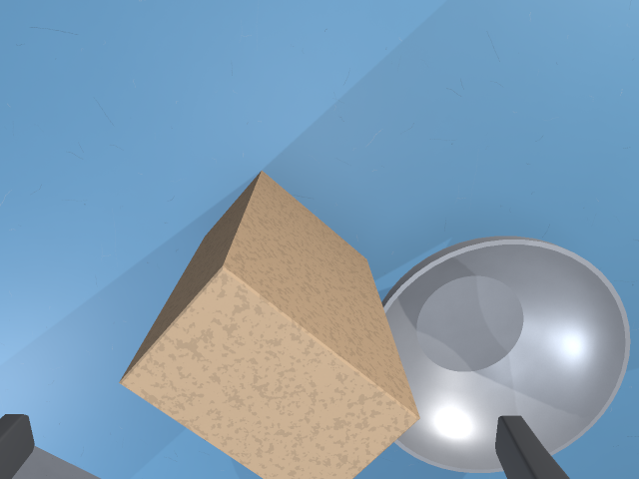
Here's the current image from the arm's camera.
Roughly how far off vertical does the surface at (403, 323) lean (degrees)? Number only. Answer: 55
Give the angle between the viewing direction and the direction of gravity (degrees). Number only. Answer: 19
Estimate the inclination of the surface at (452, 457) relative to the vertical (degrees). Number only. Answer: 11
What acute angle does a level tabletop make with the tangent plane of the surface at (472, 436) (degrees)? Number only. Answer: 56
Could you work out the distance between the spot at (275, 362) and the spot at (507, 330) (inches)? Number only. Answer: 9.6
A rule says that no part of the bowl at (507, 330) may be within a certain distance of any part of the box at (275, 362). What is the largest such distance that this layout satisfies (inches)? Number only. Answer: 0.3
